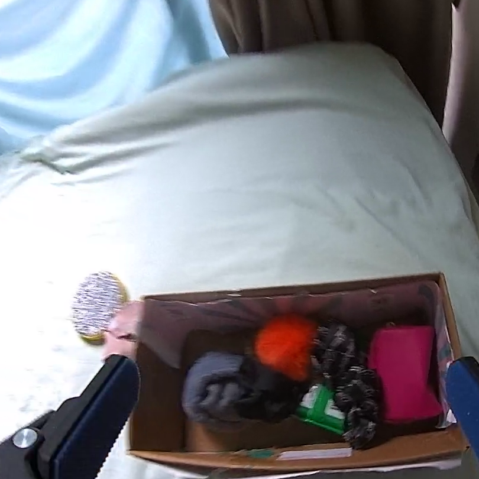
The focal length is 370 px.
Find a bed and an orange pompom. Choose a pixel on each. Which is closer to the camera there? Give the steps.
Bed: at (229, 185), depth ≈ 55.2 cm
Orange pompom: at (287, 340), depth ≈ 34.5 cm
Comparison: 34.5 < 55.2
Answer: orange pompom
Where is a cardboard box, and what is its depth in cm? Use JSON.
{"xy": [290, 454], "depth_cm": 30.3}
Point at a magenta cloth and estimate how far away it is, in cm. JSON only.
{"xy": [404, 371], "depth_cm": 32.3}
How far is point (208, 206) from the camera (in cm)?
54.0
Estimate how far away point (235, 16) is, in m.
0.621
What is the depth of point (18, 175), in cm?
72.0
